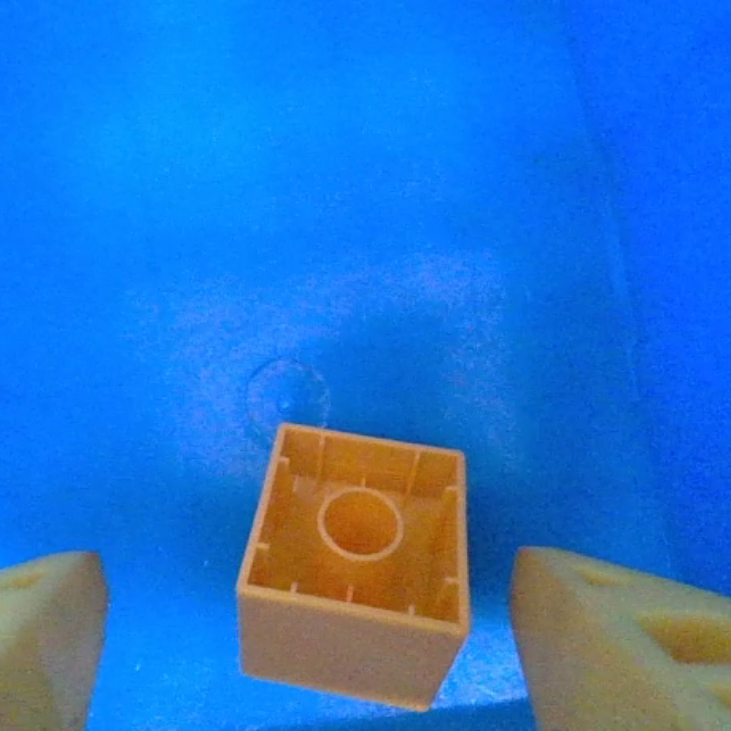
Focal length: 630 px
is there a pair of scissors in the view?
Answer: no, there aren't any scissors in view.
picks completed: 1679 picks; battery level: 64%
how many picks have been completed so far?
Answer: 1679 picks
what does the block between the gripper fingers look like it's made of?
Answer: it looks like it's made of hard moulded plastic.
How big a vertical shift, in the gripper frame, aims the gripper at the orange brick at (356, 580)?
Answer: In the eye-in-hand camera, the up/down gap between the gripper's aim and the orange brick at (356, 580) is 3 millimetres up.
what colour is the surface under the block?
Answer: bright blue
To get my fingers lined up with the orange brick at (356, 580), which way and how far do I move sideways?
Answer: The TCP must translate sideways to align with the orange brick at (356, 580), by 7 millimetres to the right.
